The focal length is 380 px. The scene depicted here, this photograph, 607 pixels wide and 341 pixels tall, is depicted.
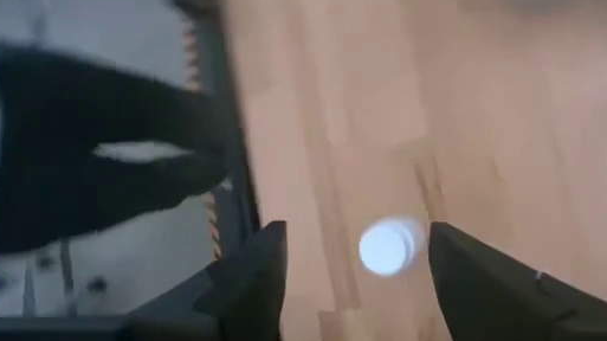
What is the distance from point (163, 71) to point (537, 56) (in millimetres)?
1652

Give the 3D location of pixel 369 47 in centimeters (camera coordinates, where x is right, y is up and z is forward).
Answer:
(6.2, 11.5, 35.6)

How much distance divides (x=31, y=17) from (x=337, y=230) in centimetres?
256.3

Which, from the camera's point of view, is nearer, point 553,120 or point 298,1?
point 553,120

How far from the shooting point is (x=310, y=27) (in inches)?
15.14

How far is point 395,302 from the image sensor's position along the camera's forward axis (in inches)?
13.43

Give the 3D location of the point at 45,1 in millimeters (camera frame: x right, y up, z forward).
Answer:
(-1403, 919, 2140)

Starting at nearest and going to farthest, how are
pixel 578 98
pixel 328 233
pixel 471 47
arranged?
pixel 578 98 → pixel 471 47 → pixel 328 233

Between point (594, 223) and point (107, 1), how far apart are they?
2174 mm

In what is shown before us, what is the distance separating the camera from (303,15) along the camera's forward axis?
389mm

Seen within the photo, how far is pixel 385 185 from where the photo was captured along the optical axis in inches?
13.69

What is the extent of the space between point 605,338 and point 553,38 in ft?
1.023

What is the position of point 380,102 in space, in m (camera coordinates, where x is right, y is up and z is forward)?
(0.071, 0.063, 0.350)

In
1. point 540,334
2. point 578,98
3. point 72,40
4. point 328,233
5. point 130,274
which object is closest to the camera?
point 540,334

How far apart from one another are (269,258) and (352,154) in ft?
0.965

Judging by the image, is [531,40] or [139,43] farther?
[139,43]

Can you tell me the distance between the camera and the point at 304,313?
385mm

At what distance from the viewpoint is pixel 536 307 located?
0.194 ft

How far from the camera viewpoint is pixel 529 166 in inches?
11.55

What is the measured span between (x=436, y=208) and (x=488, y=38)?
149 millimetres

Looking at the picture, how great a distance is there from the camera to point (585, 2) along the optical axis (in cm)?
27.6

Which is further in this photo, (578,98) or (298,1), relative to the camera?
(298,1)

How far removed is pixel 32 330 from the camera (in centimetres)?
3.4
